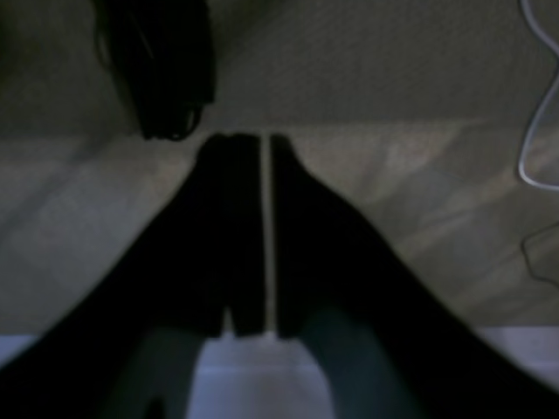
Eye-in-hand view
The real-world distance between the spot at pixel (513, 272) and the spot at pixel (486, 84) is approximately 20.6 inches.
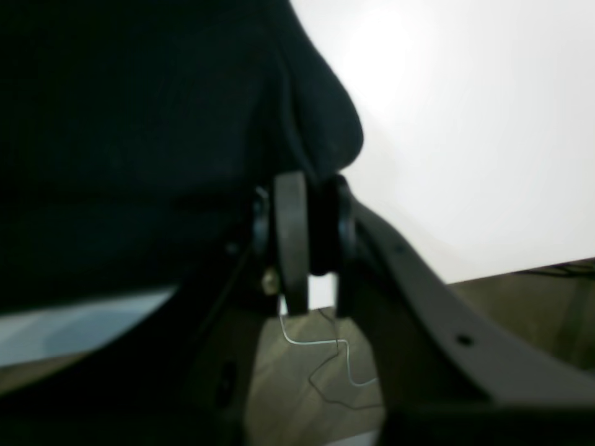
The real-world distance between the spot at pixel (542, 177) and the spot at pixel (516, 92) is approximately 2.0 inches.
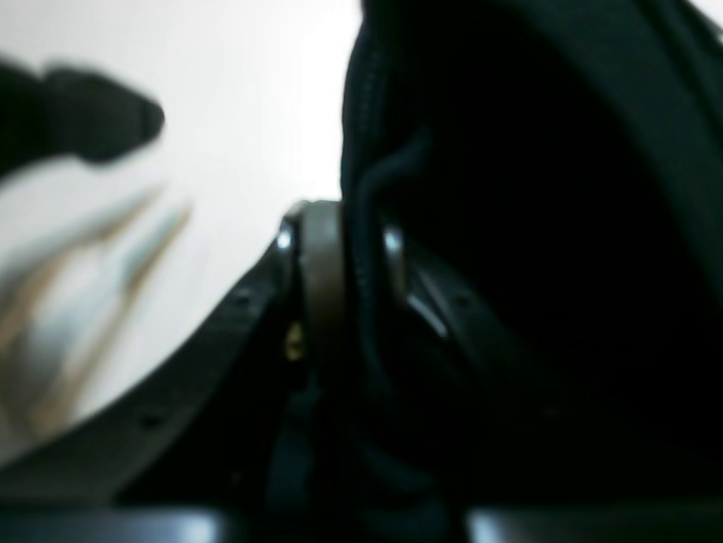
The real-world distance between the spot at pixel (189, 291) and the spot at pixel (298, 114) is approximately 4.3 inches.
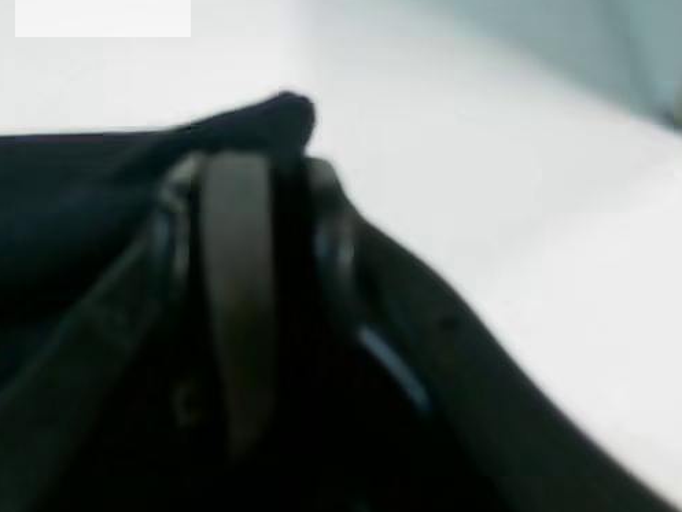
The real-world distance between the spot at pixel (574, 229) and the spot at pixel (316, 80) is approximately 4.0 inches.
